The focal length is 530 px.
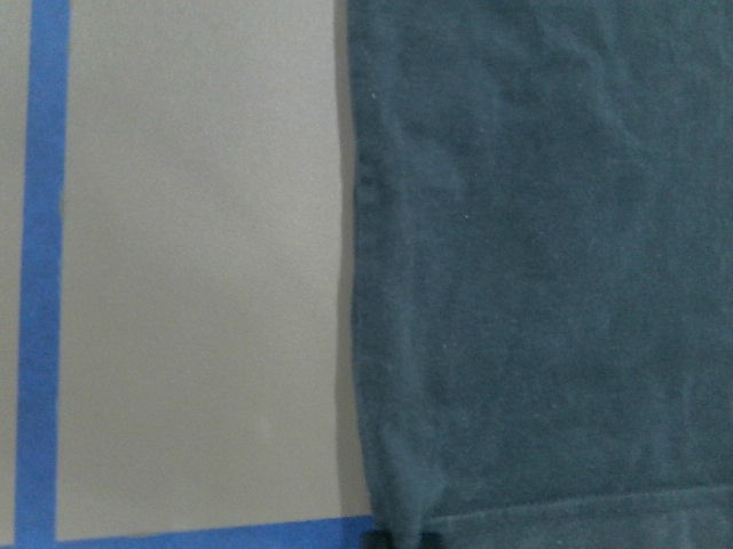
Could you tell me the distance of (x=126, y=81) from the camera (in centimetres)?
14.9

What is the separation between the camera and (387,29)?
0.165 metres

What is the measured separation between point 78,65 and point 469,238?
123 millimetres

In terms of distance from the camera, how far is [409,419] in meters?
0.159

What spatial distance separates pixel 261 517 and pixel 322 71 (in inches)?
5.21

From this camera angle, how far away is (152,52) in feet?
0.496

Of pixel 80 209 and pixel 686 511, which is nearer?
pixel 80 209

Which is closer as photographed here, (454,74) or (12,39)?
(12,39)

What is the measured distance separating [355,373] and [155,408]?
2.24 inches

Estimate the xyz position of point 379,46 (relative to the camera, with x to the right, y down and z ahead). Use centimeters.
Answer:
(0.4, -7.2, 16.4)

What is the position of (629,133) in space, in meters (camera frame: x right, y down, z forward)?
(0.090, -0.049, 0.182)

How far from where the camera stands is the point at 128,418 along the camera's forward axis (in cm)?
14.6

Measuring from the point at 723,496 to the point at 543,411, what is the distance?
0.074 m

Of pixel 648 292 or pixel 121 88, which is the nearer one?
pixel 121 88

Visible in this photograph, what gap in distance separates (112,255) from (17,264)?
0.076ft

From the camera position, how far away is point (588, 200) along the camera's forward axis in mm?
178

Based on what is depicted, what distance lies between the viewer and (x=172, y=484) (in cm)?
14.8

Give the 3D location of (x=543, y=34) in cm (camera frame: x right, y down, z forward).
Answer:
(5.8, -8.1, 17.6)

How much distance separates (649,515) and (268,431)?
0.128 meters

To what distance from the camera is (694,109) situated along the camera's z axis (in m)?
0.188

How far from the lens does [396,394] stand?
0.519ft
